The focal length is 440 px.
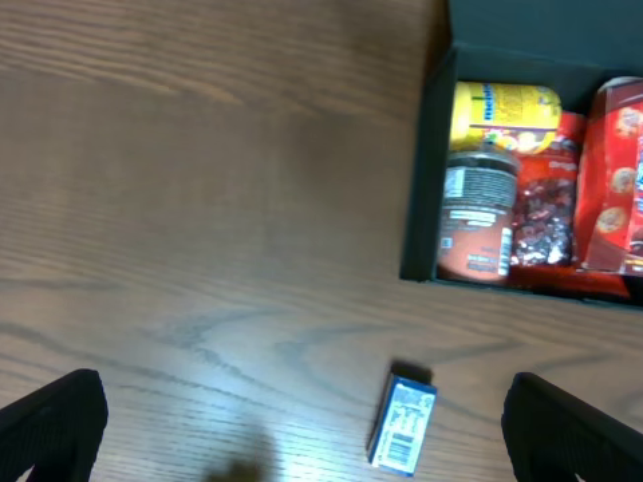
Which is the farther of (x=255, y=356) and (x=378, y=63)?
(x=378, y=63)

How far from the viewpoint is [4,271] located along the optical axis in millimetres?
374

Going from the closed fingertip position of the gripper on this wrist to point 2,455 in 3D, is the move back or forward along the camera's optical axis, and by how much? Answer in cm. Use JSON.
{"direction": "back", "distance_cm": 3.1}

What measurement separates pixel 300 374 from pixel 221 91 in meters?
0.268

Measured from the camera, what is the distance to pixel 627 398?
1.333 feet

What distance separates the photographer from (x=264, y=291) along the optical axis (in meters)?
0.389

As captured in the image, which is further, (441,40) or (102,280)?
(441,40)

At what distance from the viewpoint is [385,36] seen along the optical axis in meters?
0.413

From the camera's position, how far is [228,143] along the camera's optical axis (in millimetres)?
395

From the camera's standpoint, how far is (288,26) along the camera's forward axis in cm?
40.6

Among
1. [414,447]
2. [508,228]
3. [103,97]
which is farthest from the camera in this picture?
[103,97]

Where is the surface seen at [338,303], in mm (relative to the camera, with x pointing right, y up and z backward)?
(14, -56, -393)

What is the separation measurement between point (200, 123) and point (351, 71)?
0.489 feet

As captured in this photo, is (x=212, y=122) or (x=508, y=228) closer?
(x=508, y=228)

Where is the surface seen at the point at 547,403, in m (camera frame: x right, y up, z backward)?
(0.040, -0.029, -0.079)

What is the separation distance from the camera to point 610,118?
1.097ft

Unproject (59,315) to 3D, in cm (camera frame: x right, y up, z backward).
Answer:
(-23.4, -6.6, -37.5)

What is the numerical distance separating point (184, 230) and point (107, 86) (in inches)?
6.03

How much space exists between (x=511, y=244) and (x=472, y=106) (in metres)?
0.113

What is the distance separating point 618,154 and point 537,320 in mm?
158

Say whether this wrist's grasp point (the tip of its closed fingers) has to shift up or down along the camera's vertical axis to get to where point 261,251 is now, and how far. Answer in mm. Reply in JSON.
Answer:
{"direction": "up", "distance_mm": 25}

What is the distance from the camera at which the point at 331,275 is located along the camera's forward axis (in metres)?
0.394

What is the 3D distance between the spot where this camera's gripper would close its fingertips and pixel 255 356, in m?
0.303

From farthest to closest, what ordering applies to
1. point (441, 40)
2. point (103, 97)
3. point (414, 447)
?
1. point (441, 40)
2. point (103, 97)
3. point (414, 447)

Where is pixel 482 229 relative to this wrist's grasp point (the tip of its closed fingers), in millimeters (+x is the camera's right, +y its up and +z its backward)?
(127, 42, -238)

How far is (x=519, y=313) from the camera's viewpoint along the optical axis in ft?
1.326

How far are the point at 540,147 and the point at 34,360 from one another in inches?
18.63
